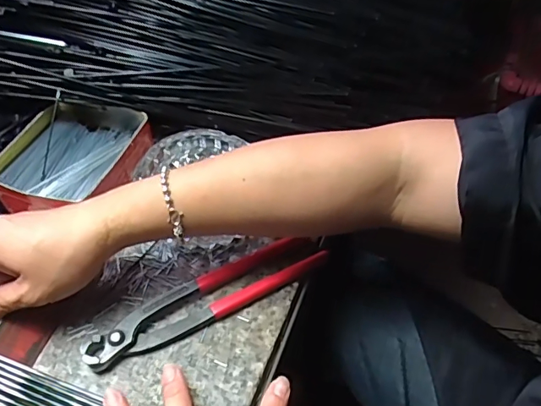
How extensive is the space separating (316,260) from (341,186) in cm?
10.6

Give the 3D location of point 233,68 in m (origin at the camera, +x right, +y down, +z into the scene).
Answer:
(-0.035, -0.129, 0.460)

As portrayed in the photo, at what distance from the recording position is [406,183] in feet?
1.017

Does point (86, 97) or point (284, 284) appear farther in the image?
point (86, 97)

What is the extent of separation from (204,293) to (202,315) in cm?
2.3

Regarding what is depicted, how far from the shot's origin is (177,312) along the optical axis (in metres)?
0.377

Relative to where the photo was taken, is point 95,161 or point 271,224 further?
point 95,161

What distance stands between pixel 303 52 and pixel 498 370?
0.357 meters

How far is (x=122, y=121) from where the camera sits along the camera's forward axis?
0.488 meters

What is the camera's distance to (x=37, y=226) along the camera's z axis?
31.7 cm

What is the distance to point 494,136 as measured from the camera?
268 millimetres

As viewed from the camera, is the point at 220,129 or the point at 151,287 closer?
the point at 151,287

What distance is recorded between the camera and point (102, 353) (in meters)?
0.340

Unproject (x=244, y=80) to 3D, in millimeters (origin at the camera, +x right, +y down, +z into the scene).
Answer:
(-24, -116, 458)

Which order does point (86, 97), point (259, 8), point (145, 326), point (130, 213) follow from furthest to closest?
point (259, 8), point (86, 97), point (145, 326), point (130, 213)

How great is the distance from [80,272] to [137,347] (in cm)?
7.1

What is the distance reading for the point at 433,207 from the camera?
301 millimetres

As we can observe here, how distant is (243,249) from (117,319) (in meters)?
0.115

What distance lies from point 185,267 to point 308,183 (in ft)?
0.486

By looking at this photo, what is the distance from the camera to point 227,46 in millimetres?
470

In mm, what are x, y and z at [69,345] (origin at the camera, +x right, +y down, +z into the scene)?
(-148, 105, 357)

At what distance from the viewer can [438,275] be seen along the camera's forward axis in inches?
21.08

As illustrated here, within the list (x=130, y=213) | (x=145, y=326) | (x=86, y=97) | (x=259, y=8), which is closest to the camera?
(x=130, y=213)
